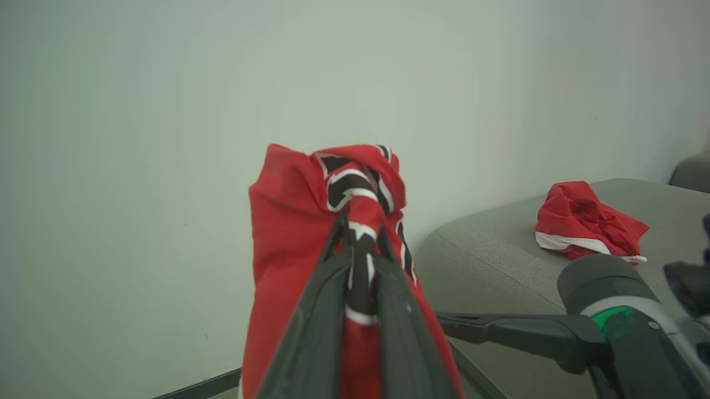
[request] Does the seat near (498, 249) fall at a range of less than 280 mm from the camera?
[reply] No.
[request] Could you work out the distance between the seat near (498, 249) and the spot at pixel (624, 206)? Give it in mm.
[reply] Around 497 mm.
[request] depth of the spot at pixel (189, 223)
Give it in mm.
[reply] Around 494 mm.
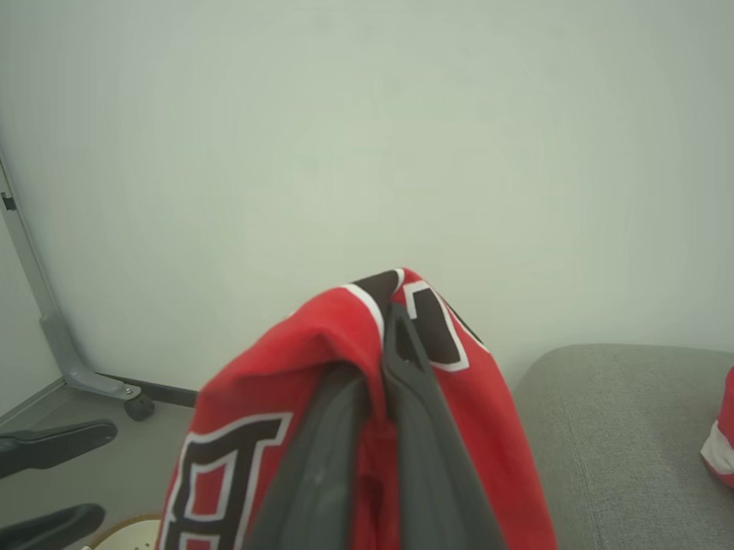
[request] Does the spot at pixel (138, 269) fall at a range of less than 390 mm from the camera?
[reply] No.
[request] Could you work out the distance between the bare white wall near (393, 152) and the black castor near (140, 406)? Give it in mm.
[reply] Around 795 mm.
[request] depth of the bare white wall near (393, 152)
Give it in mm.
[reply] Around 567 mm.
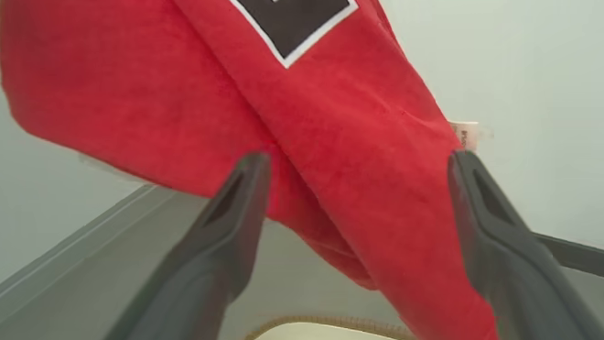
[request] Does the hanging cloth near (339, 154) fall at a range of less than 300 mm from the camera?
[reply] Yes.
[request] Could you work out the distance between the hanging cloth near (339, 154) and the spot at pixel (102, 134)? Give it in mm.
[reply] Around 81 mm.
[request] depth of the spot at pixel (569, 82)
Give it in mm.
[reply] Around 513 mm.
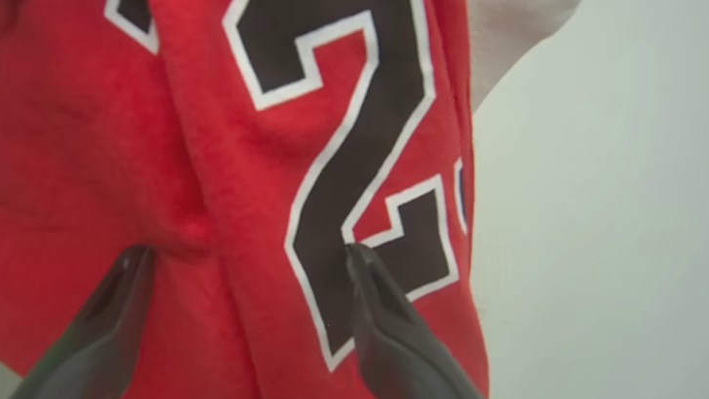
[request] Does the hanging cloth near (81, 151) fall at a range of less than 200 mm from the camera?
[reply] Yes.
[request] Could you work out the distance between the hanging cloth near (81, 151) and the spot at pixel (412, 36)? Give it in mm.
[reply] Around 86 mm.
[request] depth of the spot at pixel (275, 305)
Give it in mm.
[reply] Around 116 mm.
